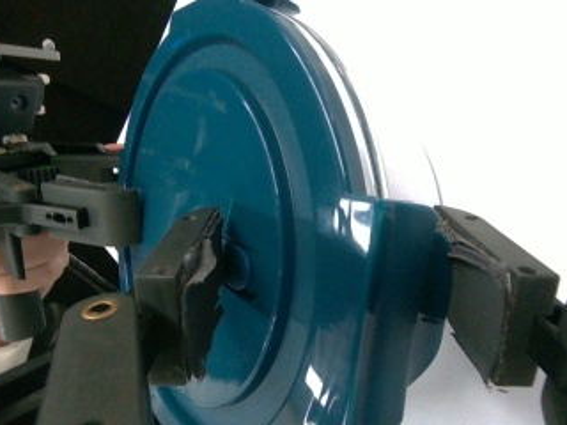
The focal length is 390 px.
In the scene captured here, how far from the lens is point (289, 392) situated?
78 mm

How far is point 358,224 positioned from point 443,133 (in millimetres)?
117

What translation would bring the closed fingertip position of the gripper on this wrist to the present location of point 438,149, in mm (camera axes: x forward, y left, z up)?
(50, -54, 33)

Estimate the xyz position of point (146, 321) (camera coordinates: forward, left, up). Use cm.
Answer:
(6.5, 2.3, -1.8)

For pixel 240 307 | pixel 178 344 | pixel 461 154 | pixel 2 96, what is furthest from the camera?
pixel 2 96

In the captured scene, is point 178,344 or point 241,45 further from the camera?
point 241,45

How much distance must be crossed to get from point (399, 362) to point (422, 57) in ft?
0.516

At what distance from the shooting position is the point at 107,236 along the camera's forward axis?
6.14 inches

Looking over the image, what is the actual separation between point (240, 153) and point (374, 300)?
4.9 cm

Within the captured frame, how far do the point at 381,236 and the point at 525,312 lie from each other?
2.8 centimetres

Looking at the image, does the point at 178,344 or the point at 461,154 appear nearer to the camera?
the point at 178,344

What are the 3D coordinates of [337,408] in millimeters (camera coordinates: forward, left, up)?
(69, -10, -35)

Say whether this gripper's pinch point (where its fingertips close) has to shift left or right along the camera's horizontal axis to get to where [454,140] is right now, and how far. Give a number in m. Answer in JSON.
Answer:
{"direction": "right", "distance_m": 0.059}

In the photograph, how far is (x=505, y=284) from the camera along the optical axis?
6.5 cm

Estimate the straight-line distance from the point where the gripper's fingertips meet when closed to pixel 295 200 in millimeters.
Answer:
35

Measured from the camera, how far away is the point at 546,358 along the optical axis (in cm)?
6.3

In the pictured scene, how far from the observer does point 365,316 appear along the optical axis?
0.065 m

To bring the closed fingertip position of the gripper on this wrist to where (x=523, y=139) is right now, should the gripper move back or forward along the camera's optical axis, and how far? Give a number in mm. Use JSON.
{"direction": "forward", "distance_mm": 26}

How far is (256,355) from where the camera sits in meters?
0.086

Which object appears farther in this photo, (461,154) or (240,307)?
(461,154)

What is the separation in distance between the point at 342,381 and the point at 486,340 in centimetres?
2.8

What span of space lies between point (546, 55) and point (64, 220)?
0.646ft

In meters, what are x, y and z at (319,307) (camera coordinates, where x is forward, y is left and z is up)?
(0.073, -0.007, -0.018)

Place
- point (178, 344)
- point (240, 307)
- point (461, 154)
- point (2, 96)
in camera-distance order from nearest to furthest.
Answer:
point (178, 344), point (240, 307), point (461, 154), point (2, 96)

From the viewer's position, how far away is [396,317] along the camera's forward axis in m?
0.068

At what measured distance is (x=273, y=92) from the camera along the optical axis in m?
0.086

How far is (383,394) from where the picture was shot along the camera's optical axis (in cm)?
6.9
